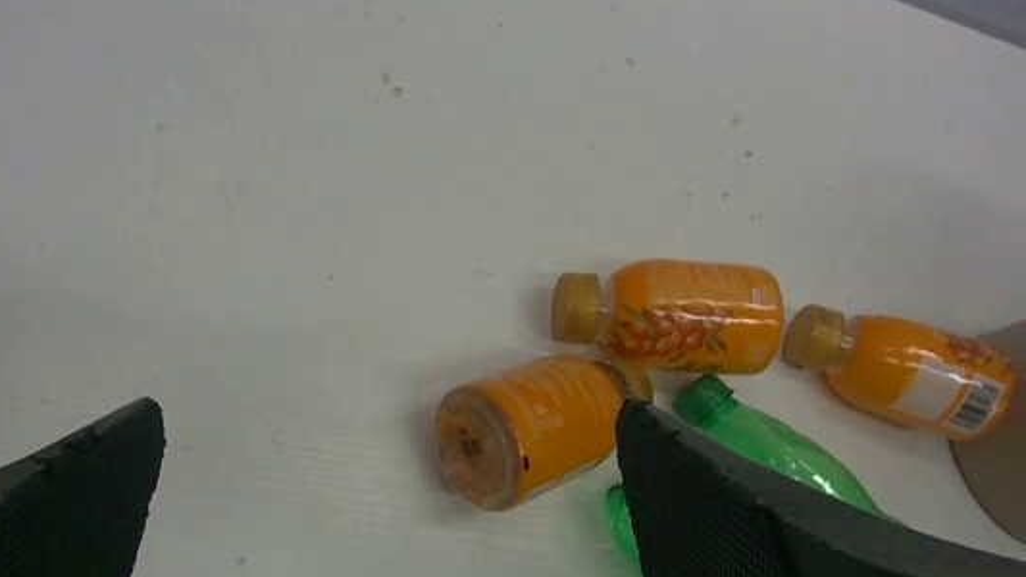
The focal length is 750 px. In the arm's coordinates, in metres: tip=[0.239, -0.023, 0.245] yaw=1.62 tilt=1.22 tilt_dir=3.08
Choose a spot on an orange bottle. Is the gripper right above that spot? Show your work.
Orange bottle: pixel (532, 426)
Where the gripper would land: (259, 545)
Gap right in the image: about 0.112 m
Gap up in the image: about 0.050 m
Image right, in the arm's axes = (cos(yaw), sin(yaw)) = (cos(1.62), sin(1.62)) = (-0.049, 0.999)
Image up, in the arm's axes = (-sin(yaw), cos(yaw)) = (-0.999, -0.049)
Move = gap right * image right + gap up * image up = 0.112 * (-0.049, 0.999) + 0.050 * (-0.999, -0.049) = (-0.055, 0.109) m
New position = tip + move = (0.239, -0.023) + (-0.055, 0.109) = (0.184, 0.086) m
Distance to move = sqrt((-0.055)^2 + 0.109^2) = 0.122 m
Lined up (within 0.02 m)? 0.122 >= 0.02, so no
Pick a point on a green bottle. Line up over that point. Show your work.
Green bottle: pixel (749, 433)
Where the gripper would land: (259, 545)
Gap right in the image: about 0.266 m
Gap up in the image: about 0.064 m
Image right, in the arm's axes = (cos(yaw), sin(yaw)) = (cos(1.62), sin(1.62)) = (-0.049, 0.999)
Image up, in the arm's axes = (-sin(yaw), cos(yaw)) = (-0.999, -0.049)
Move = gap right * image right + gap up * image up = 0.266 * (-0.049, 0.999) + 0.064 * (-0.999, -0.049) = (-0.077, 0.263) m
New position = tip + move = (0.239, -0.023) + (-0.077, 0.263) = (0.162, 0.240) m
Distance to move = sqrt((-0.077)^2 + 0.263^2) = 0.274 m
Already lined up (within 0.02 m)? 0.274 >= 0.02, so no
